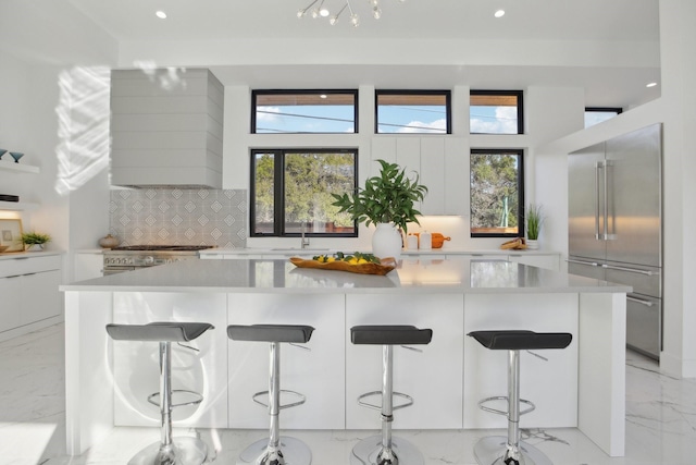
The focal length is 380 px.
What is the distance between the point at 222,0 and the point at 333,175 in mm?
2297

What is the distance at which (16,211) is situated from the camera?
4.37m

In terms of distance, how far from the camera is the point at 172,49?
182 inches

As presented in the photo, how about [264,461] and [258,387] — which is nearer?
[264,461]

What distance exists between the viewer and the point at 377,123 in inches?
203

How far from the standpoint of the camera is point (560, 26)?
425 cm

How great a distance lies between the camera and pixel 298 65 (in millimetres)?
4520

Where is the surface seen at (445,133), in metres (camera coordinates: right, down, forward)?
(1.31, -1.33, 5.15)

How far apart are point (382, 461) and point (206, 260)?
6.23ft

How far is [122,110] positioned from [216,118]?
1091mm

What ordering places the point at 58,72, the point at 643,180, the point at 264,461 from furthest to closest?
the point at 58,72, the point at 643,180, the point at 264,461

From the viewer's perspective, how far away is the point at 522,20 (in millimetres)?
4141

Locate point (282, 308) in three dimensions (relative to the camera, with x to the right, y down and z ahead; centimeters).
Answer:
(-38, 44, 221)

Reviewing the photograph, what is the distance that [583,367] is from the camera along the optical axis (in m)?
2.22

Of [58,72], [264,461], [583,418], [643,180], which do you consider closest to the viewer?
[264,461]

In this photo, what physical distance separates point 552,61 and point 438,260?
3089 millimetres

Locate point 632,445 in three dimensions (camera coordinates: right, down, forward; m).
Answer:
(1.55, 1.16, 2.10)

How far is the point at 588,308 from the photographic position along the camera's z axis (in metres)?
2.17

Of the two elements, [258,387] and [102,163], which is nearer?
[258,387]

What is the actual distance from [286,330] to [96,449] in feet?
4.42

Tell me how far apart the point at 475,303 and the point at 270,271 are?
125cm

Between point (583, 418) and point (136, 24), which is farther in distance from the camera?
point (136, 24)

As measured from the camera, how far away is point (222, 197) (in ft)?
16.8
